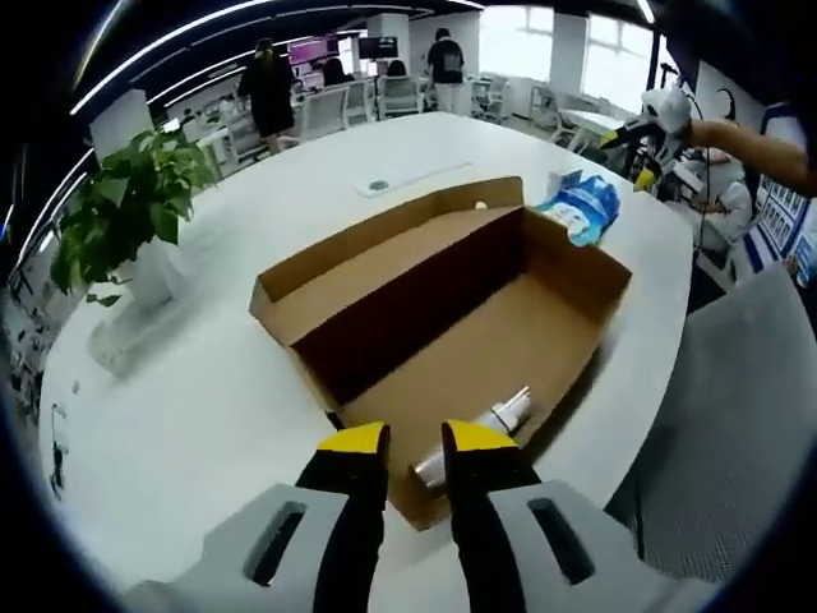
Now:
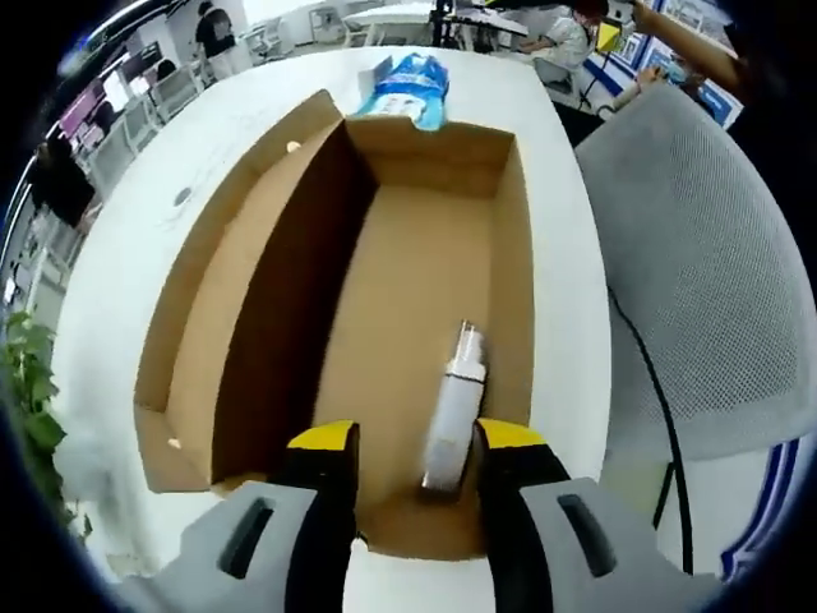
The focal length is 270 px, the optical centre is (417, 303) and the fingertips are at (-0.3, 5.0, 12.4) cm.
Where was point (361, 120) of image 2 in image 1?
[534, 214]
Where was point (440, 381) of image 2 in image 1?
[484, 411]
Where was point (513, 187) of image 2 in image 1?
[608, 313]
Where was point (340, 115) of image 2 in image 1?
[522, 202]
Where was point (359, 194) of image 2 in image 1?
[507, 267]
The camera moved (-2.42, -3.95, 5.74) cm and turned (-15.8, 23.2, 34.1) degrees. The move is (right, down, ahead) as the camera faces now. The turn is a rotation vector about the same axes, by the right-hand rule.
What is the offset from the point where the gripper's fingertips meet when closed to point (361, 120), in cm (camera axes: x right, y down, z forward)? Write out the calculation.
Same point in image 1: (534, 214)
Lens distortion: too large to triangulate
Estimated depth: about 19.0 cm
Right of the camera: about -4.8 cm
Down from the camera: about -15.7 cm
Offset = (right, down, depth) - fingertips = (-4.8, -15.7, 19.0) - (-0.3, 5.0, 12.4) = (-4.5, -20.7, 6.6) cm
Between the fingers? no
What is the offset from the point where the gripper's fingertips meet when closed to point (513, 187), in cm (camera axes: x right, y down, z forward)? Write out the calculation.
Same point in image 1: (608, 313)
Lens distortion: too large to triangulate
Estimated depth: about 18.6 cm
Right of the camera: about 7.4 cm
Down from the camera: about -9.0 cm
Offset = (right, down, depth) - fingertips = (7.4, -9.0, 18.6) - (-0.3, 5.0, 12.4) = (7.7, -14.0, 6.2) cm
Between the fingers? no
